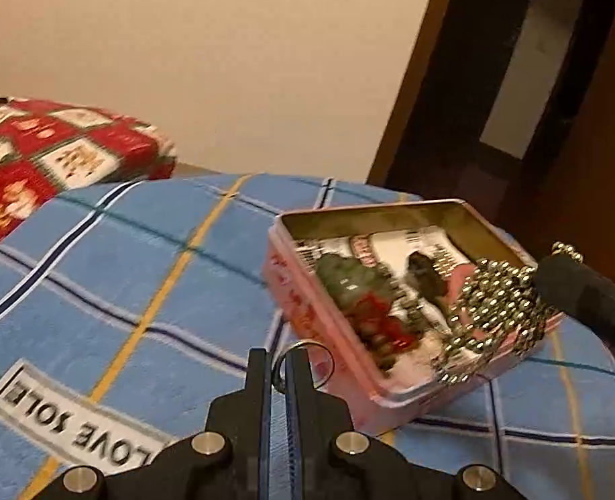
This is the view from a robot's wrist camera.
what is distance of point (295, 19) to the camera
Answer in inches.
Approx. 44.4 inches.
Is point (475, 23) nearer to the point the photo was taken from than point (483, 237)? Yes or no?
No.
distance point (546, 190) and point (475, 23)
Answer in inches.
Approx. 58.4 inches.
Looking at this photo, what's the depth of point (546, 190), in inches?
Approx. 61.8 inches.
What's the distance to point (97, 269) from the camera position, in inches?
Approx. 9.7 inches.
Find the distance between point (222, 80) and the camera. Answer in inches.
Approx. 49.1 inches.
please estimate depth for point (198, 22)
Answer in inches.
Approx. 44.6 inches.
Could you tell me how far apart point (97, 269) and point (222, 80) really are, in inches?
Approx. 45.6 inches.
